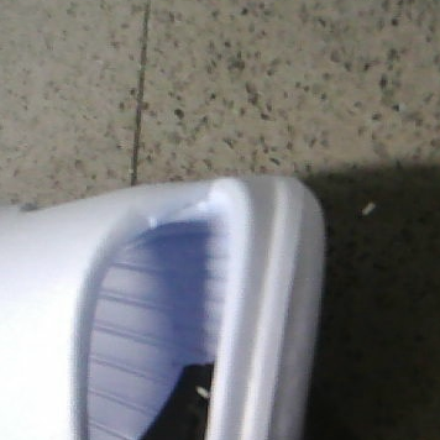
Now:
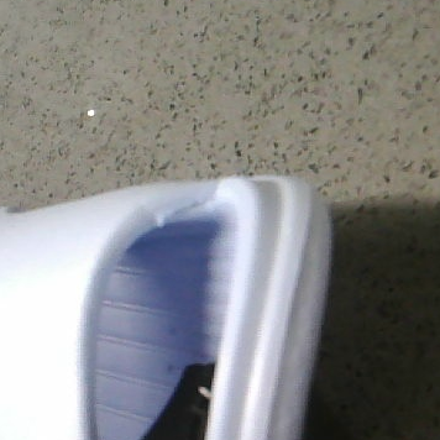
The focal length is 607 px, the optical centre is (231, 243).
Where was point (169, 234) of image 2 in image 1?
moved
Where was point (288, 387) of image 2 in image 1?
moved
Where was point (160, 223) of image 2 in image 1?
moved
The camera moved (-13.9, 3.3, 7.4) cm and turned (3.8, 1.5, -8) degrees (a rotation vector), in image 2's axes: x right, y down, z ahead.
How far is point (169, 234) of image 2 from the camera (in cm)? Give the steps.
Same point in image 1: it moved, so can't triangulate
Depth by eye ≈ 13.6 cm
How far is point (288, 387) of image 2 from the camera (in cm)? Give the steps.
Same point in image 1: it moved, so can't triangulate
Depth by eye ≈ 8.8 cm
